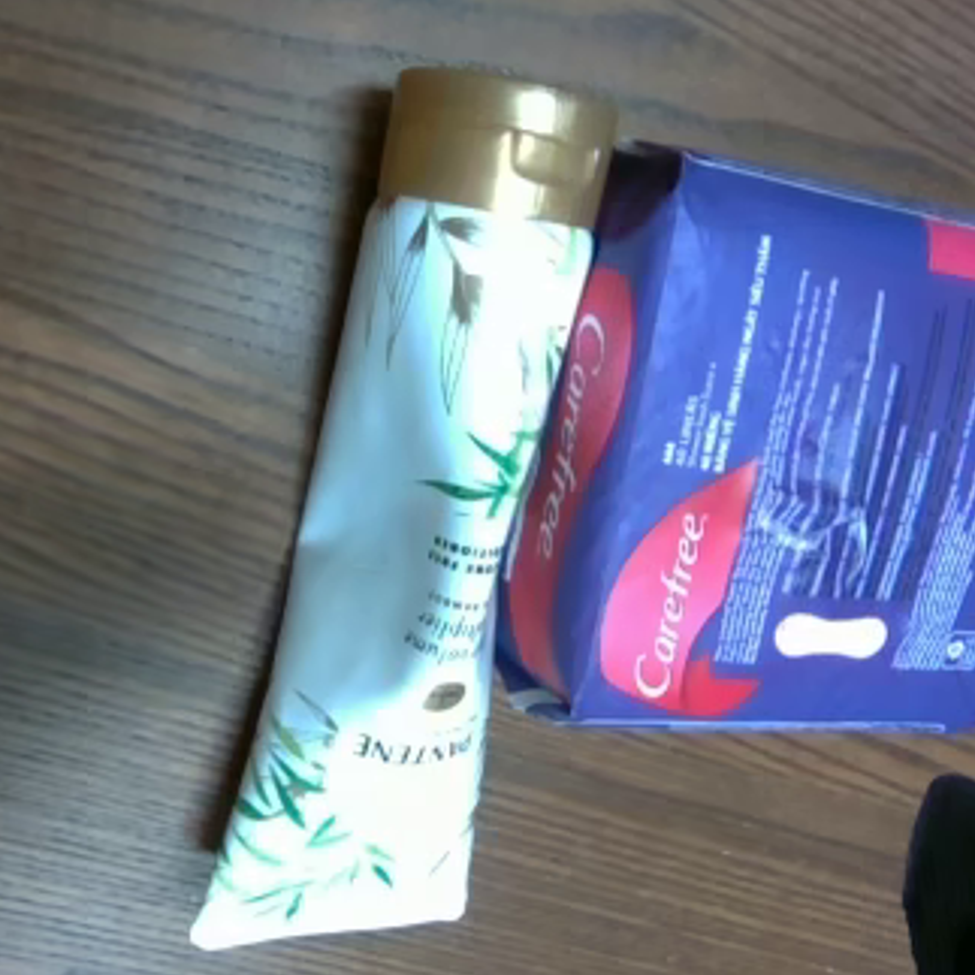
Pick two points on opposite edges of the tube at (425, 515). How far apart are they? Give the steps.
Real size ≈ 20.0 cm
Opposite edges: (325, 930), (530, 85)
Apparent size = √((530 - 325)² + (930 - 85)²) = 870 px
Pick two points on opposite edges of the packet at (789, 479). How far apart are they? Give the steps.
Real size ≈ 11.8 cm
Opposite edges: (727, 726), (861, 193)
Apparent size = √((861 - 727)² + (726 - 193)²) = 550 px
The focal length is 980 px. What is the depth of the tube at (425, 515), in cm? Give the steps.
Depth = focal length · real size / apparent size = 980 · 20.0 / 870 = 22.5 cm
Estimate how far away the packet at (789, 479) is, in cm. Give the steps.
Depth = focal length · real size / apparent size = 980 · 11.8 / 550 = 21.0 cm
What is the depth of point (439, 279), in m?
0.192
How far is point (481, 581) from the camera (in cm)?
20.8
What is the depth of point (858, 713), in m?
0.229
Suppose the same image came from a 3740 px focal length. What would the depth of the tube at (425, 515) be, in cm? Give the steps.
Depth = focal length · real size / apparent size = 3740 · 20.0 / 870 = 86.0 cm
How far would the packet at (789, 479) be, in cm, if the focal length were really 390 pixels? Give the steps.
Depth = focal length · real size / apparent size = 390 · 11.8 / 550 = 8.4 cm
